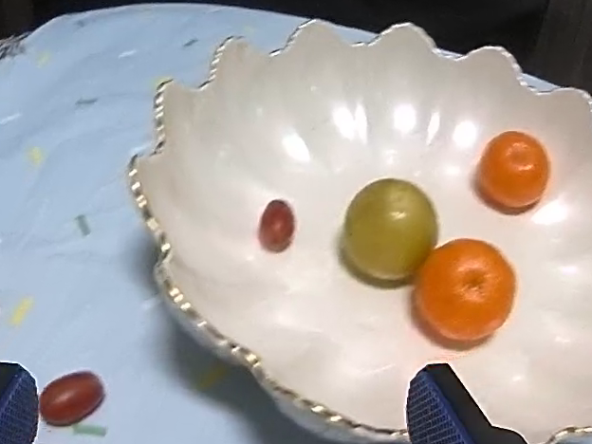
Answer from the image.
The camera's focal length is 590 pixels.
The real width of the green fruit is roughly 44 mm.
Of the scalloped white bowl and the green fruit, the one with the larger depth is the scalloped white bowl.
